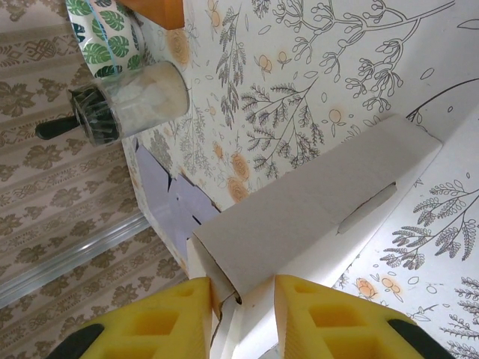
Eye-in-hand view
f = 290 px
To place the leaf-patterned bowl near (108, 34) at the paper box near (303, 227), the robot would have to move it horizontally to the right in the image.
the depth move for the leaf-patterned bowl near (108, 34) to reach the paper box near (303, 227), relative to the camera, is closer
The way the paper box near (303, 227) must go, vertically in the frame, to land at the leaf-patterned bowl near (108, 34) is up.
